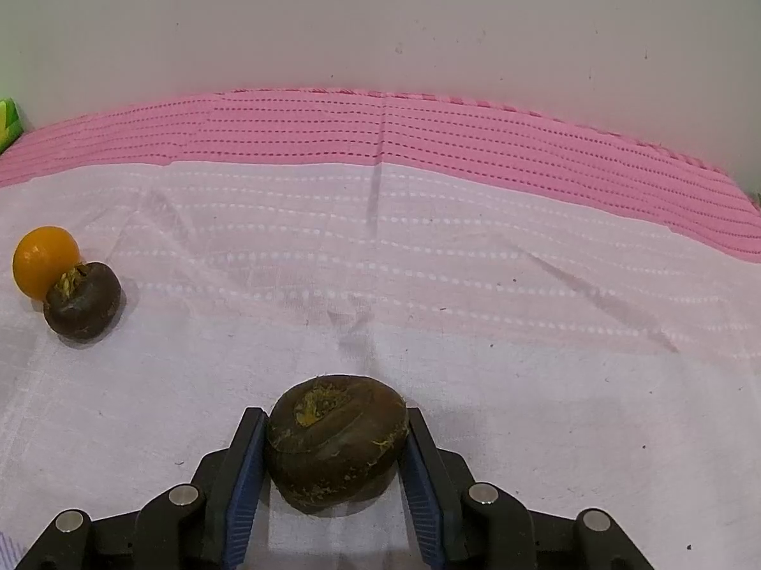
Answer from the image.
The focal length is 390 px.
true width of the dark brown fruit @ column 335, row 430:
4.1 cm
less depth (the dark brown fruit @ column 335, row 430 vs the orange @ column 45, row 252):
the dark brown fruit
